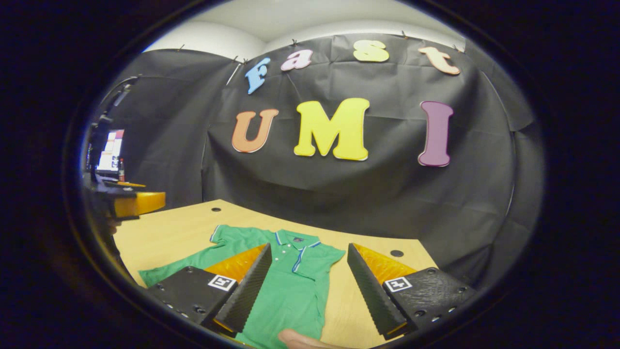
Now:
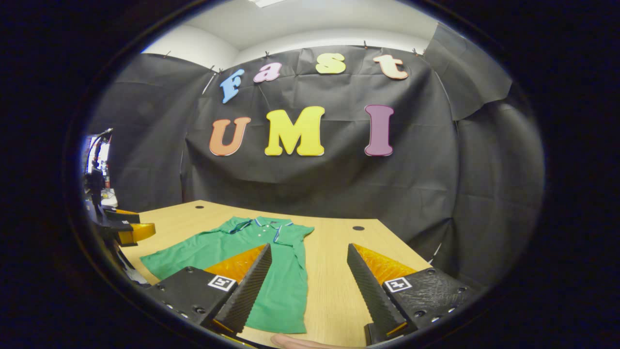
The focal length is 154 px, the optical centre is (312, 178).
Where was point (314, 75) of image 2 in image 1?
[352, 62]
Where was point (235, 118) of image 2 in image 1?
[261, 111]
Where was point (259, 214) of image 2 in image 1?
[282, 225]
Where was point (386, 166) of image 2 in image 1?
[439, 180]
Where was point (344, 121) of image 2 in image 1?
[393, 119]
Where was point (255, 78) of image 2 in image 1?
[282, 66]
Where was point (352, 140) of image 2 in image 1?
[403, 144]
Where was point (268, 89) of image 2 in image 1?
[298, 77]
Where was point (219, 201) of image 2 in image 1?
[239, 202]
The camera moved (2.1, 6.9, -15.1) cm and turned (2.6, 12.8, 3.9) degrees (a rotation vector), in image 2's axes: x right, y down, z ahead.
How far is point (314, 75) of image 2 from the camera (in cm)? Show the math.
In image 1: (352, 62)
Lens distortion: too large to triangulate
Estimated depth: about 77.3 cm
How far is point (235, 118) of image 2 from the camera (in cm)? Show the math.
In image 1: (261, 111)
Lens distortion: too large to triangulate
Estimated depth: about 87.6 cm
